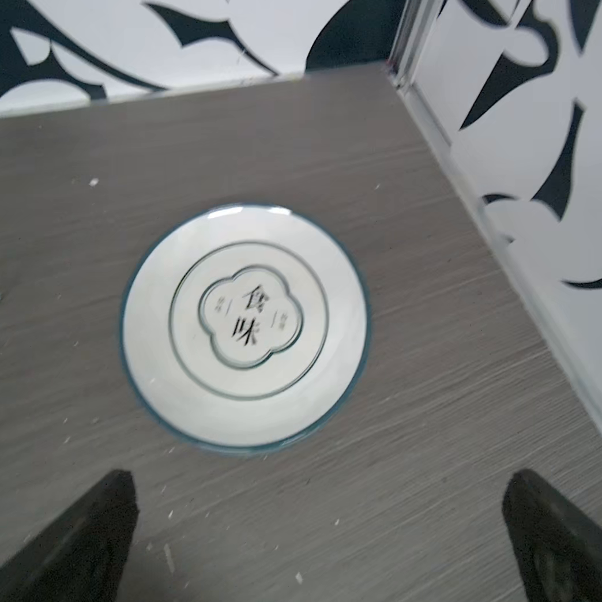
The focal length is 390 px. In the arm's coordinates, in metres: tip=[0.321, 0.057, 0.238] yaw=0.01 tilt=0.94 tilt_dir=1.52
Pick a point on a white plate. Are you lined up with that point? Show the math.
White plate: pixel (246, 324)
Where the gripper would land if lowered straight down: (306, 484)
Gap right in the picture ≈ -0.055 m
Gap up in the picture ≈ 0.111 m
Picture right, in the arm's axes = (cos(yaw), sin(yaw)) = (cos(0.01), sin(0.01)) = (1.000, 0.010)
Picture up, in the arm's axes = (-sin(yaw), cos(yaw)) = (-0.010, 1.000)
Move = gap right · picture right + gap up · picture up = -0.055 · (1.000, 0.010) + 0.111 · (-0.010, 1.000) = (-0.056, 0.110) m
Target = tip + move = (0.321, 0.057) + (-0.056, 0.110) = (0.265, 0.167) m
Distance to move = √((-0.056)² + 0.110²) = 0.123 m
Lined up (within 0.02 m)? 0.123 ≥ 0.02, so no
